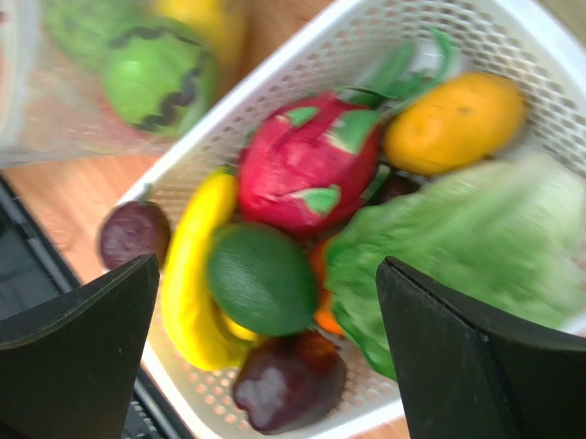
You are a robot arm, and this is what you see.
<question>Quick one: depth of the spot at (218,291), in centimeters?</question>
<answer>Roughly 25.3 cm from the viewpoint.</answer>
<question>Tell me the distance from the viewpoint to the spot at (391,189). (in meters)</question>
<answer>I'd estimate 0.282 m.</answer>
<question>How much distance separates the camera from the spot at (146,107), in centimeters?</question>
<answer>Roughly 26.0 cm.</answer>
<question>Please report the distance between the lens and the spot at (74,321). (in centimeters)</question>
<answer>Looks like 8.4 cm.</answer>
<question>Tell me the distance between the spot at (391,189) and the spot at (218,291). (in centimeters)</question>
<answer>The distance is about 13.8 cm.</answer>
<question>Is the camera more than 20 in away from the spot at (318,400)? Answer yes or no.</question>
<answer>no</answer>
